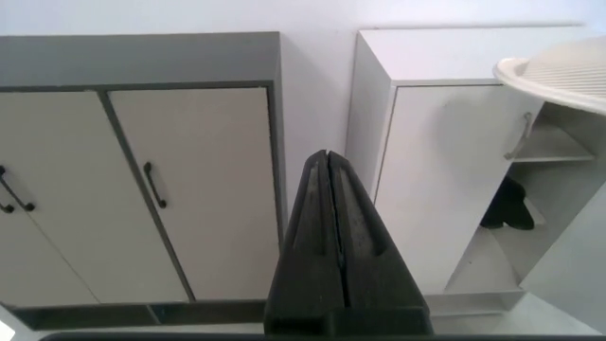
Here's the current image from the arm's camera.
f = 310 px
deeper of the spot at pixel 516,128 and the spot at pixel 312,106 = spot at pixel 312,106
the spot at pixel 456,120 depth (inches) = 19.5
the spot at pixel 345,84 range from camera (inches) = 29.1
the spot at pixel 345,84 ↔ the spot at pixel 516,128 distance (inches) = 14.2
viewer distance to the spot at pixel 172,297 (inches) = 32.8
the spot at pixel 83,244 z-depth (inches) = 27.2
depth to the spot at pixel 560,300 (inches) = 32.0
